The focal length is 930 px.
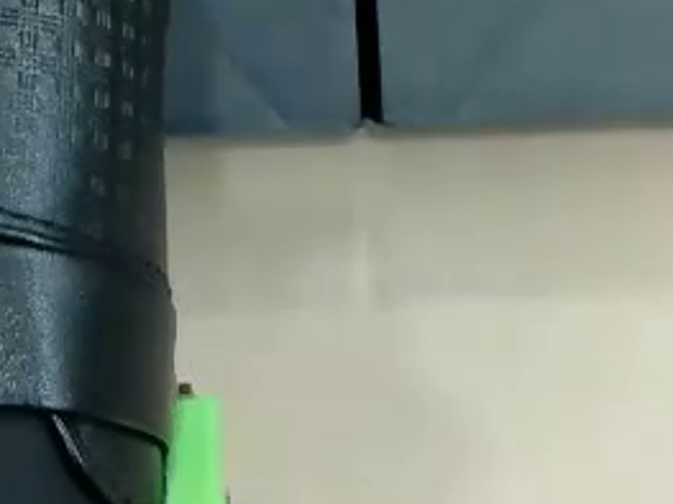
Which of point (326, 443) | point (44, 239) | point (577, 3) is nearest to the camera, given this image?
point (44, 239)

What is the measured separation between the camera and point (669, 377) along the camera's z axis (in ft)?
1.28

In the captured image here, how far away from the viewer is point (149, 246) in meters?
0.12

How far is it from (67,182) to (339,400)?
0.948 ft

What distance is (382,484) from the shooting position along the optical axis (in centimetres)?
38.5

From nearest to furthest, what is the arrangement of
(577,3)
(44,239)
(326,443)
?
(44,239), (577,3), (326,443)

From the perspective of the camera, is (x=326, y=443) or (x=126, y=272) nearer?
(x=126, y=272)

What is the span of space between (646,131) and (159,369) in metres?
0.33

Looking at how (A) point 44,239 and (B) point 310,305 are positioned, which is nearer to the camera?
(A) point 44,239

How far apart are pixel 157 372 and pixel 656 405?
32.0 centimetres

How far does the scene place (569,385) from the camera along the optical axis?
389 mm

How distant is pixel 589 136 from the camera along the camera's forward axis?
396 millimetres

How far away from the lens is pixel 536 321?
39.0 centimetres

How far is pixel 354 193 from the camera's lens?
0.39 meters

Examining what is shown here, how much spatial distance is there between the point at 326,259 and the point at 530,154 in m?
0.10

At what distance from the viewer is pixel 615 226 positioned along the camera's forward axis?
0.39 metres

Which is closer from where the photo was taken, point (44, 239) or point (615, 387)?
point (44, 239)

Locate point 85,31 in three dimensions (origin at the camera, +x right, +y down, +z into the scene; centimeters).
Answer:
(-3.1, -2.8, 11.2)

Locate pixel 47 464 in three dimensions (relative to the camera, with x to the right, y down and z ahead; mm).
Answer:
(-33, 25, 101)

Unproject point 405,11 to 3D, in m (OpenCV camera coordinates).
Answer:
(0.026, -0.085, 0.325)

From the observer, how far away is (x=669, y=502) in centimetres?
38.6

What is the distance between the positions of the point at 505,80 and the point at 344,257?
0.344 feet

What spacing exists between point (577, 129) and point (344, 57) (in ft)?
0.41
